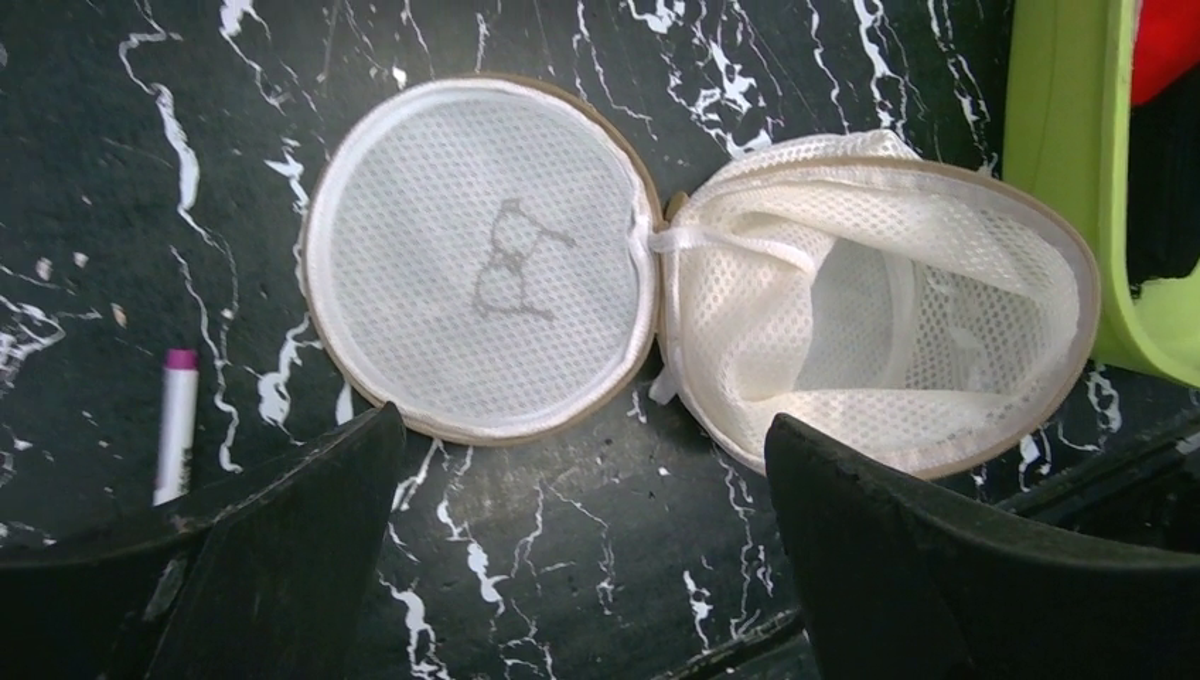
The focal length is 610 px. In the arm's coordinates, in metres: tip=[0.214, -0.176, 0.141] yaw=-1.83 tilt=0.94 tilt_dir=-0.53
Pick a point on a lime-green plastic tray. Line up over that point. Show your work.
Lime-green plastic tray: at (1073, 34)
Where the gripper would land: (488, 394)
Gap right in the picture: about 0.302 m
Gap up in the picture: about 0.188 m
Picture right, in the arm's axes = (cos(yaw), sin(yaw)) = (cos(-1.83), sin(-1.83)) = (-0.256, -0.967)
Picture up, in the arm's axes = (-sin(yaw), cos(yaw)) = (0.967, -0.256)
Move = gap right * picture right + gap up * picture up = 0.302 * (-0.256, -0.967) + 0.188 * (0.967, -0.256) = (0.104, -0.340) m
New position = tip + move = (0.214, -0.176) + (0.104, -0.340) = (0.318, -0.516) m
Length of the move = sqrt(0.104^2 + (-0.340)^2) = 0.356 m
Already lined up (within 0.02 m)? 0.356 >= 0.02, so no
